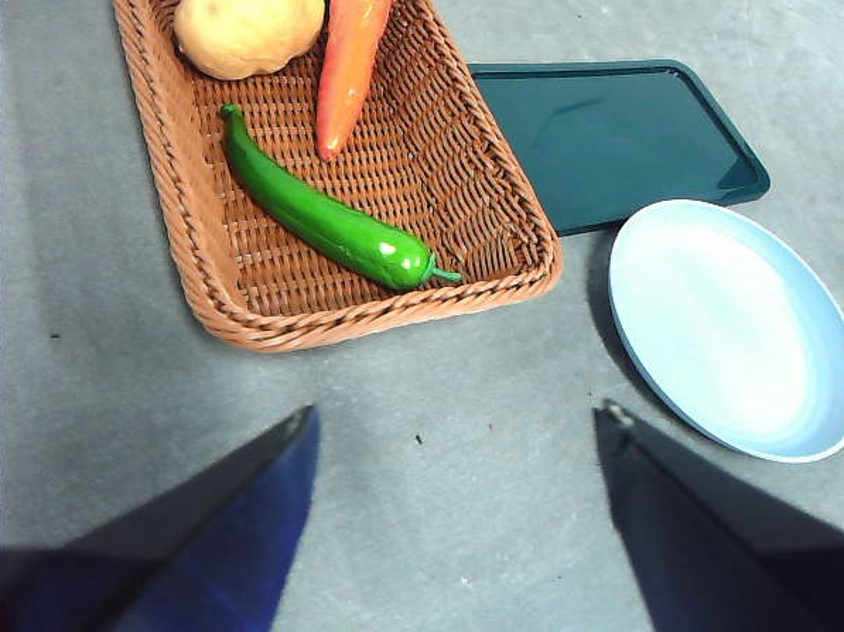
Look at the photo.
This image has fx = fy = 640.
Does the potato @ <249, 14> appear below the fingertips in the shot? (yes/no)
No.
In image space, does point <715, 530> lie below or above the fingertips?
Point <715, 530> appears below the fingertips in the photo.
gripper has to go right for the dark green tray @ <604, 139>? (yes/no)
yes
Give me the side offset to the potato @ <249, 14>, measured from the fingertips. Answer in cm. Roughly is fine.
12 centimeters to the left, roughly.
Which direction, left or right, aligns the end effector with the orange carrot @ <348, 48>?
That's left.
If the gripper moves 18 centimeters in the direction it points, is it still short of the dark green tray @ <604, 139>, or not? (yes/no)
yes
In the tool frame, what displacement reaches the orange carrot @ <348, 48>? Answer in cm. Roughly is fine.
Go 7 centimeters to the left, 7 centimeters up and 32 centimeters forward.
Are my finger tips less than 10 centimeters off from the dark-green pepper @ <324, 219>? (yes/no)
no
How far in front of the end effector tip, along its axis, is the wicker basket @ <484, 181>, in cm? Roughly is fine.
Close to 27 centimeters.
